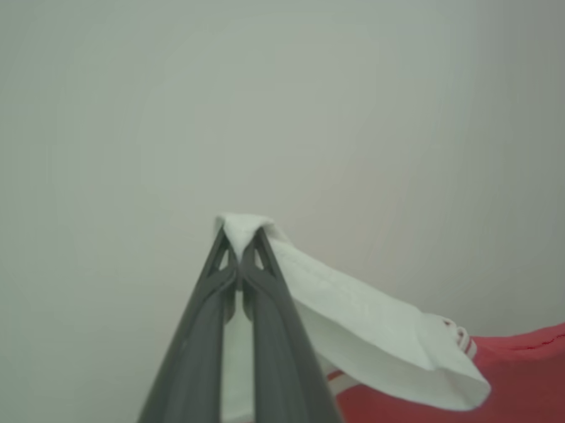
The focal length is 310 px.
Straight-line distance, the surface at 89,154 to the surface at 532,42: 65 cm.
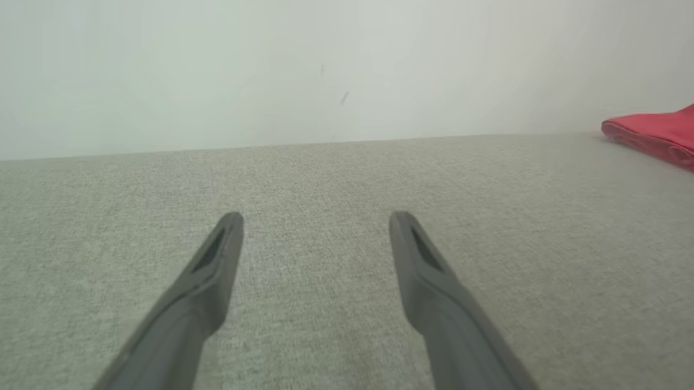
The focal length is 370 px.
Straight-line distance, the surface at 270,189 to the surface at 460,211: 12 cm.
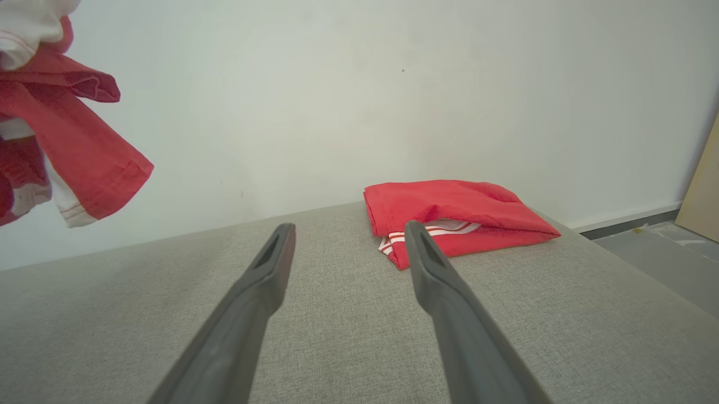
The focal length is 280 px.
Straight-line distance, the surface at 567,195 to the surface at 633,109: 26 cm.
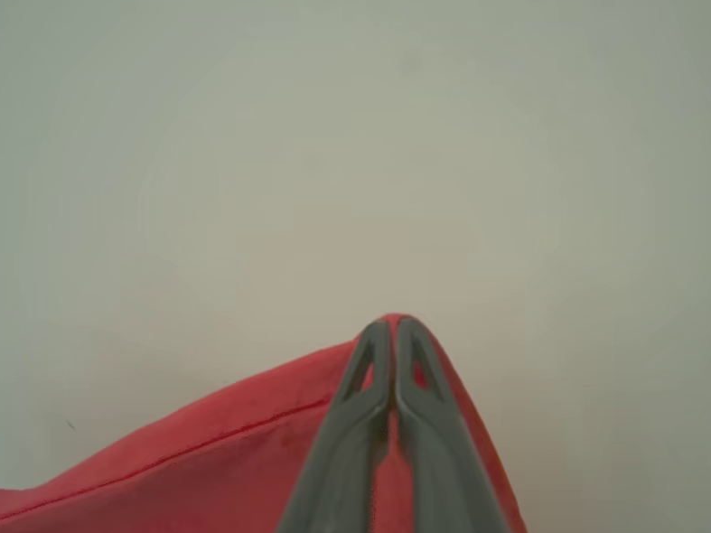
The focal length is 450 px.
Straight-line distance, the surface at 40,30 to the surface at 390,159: 28 cm.
